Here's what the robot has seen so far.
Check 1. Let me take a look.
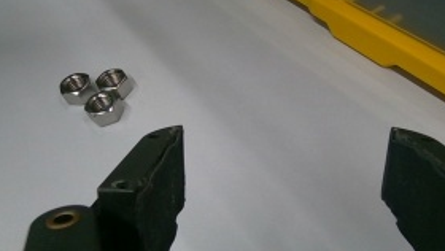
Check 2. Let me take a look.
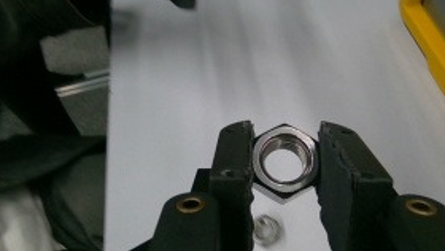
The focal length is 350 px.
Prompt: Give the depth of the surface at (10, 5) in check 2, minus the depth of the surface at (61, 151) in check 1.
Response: 119 mm

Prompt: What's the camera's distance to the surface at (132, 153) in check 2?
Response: 329 mm

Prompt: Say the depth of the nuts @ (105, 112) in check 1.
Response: 234 mm

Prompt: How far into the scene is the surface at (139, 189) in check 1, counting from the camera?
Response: 69 mm

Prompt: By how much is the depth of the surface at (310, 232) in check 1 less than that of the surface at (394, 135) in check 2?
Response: 103 mm

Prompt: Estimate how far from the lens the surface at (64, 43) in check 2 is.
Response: 1412 mm

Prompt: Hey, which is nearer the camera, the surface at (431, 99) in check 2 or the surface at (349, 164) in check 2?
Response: The surface at (349, 164) in check 2

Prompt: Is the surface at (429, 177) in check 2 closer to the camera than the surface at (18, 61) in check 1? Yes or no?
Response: Yes

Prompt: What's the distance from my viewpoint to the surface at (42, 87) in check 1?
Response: 276 mm

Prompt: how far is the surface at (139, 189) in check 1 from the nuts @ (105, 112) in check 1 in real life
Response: 178 mm

